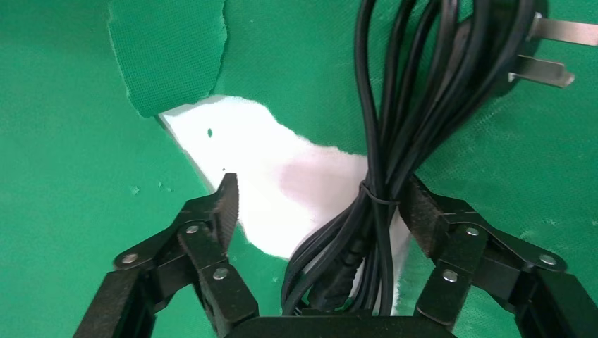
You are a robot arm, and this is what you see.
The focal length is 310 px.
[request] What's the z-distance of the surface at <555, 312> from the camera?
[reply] 0.081 m
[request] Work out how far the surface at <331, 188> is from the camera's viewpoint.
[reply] 0.172 m
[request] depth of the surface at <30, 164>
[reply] 0.233 m
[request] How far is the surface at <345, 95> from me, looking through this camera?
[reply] 0.156 m
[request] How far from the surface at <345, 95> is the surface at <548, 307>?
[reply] 0.115 m
